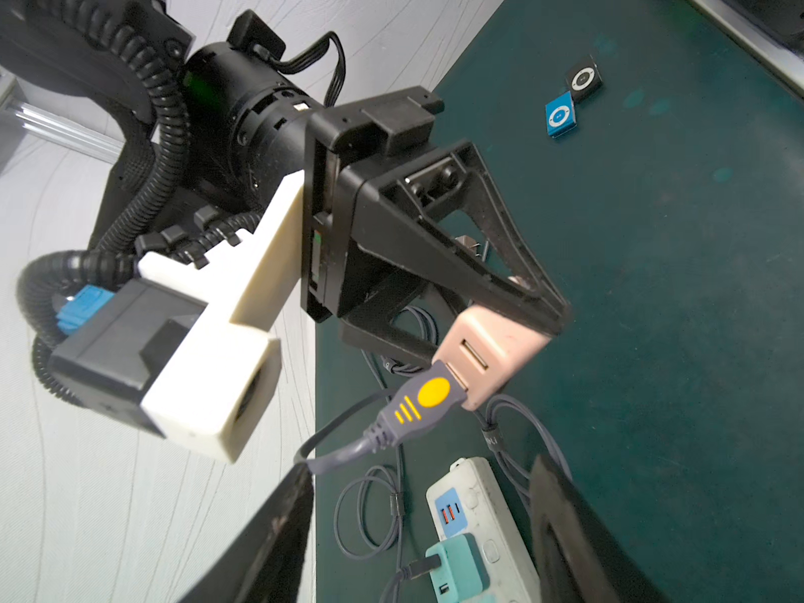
Q: The white power strip at (467, 503) is on the left or the right of the end effector?
A: right
Q: Must the jaws be moved left so they line up with the plug at (460, 579)?
A: nope
Q: tcp to the white power strip at (467, 503) along the approach axis, how far
Answer in cm.
A: 14.4
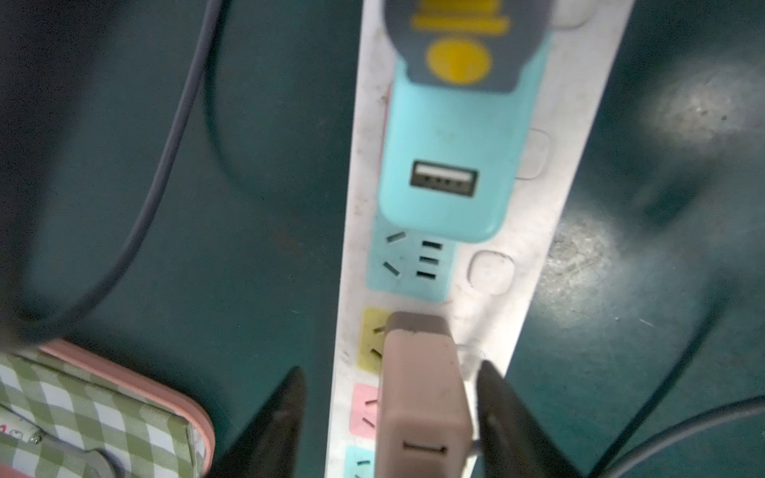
Q: The white power strip is on the left or the right of the end effector?
A: right
Q: Must the jaws be moved left so they line up with the teal charger?
A: nope
Q: tcp to the teal charger along the approach axis, how far
Answer in cm.
A: 0.6
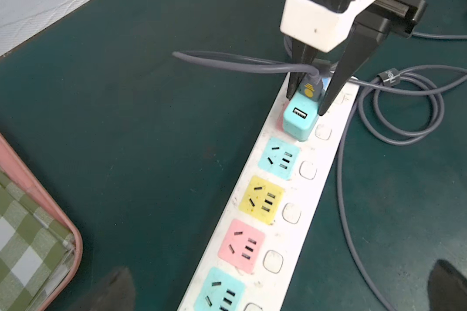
Q: The teal charger cube at (302, 109) is on the left or the right of the end effector?
A: right
Q: tcp to the teal charger cube at (302, 109) along the approach axis, how far
Answer in cm.
A: 17.0
